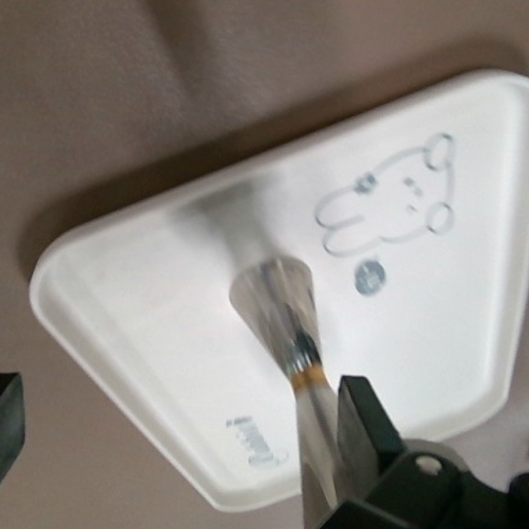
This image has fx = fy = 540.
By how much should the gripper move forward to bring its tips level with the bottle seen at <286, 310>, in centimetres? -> 7.0 centimetres
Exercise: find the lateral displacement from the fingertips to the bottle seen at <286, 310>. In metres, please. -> right: 0.042 metres
